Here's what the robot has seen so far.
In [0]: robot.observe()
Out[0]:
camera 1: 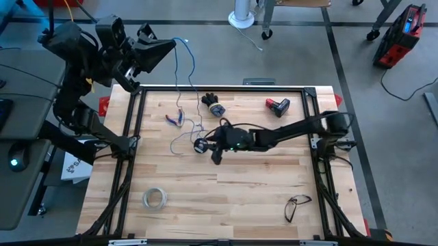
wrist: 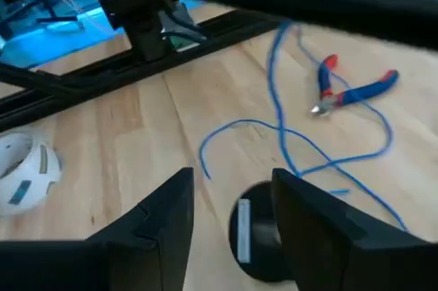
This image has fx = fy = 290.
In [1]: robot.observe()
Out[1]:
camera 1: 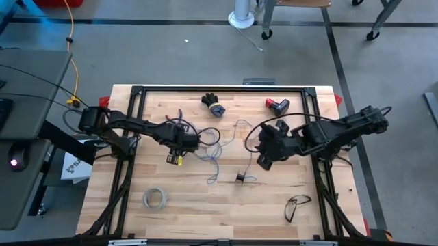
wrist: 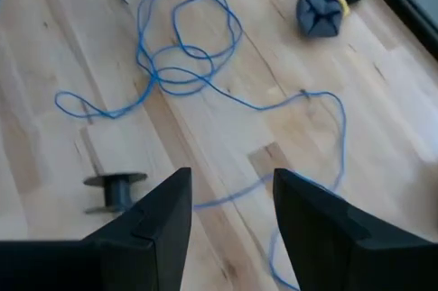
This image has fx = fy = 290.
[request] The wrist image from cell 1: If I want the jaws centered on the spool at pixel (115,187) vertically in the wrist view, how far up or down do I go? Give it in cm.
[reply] down by 10.3
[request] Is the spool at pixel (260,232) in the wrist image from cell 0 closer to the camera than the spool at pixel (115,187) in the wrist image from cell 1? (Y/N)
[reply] Y
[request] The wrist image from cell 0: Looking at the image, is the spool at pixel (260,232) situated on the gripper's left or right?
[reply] right
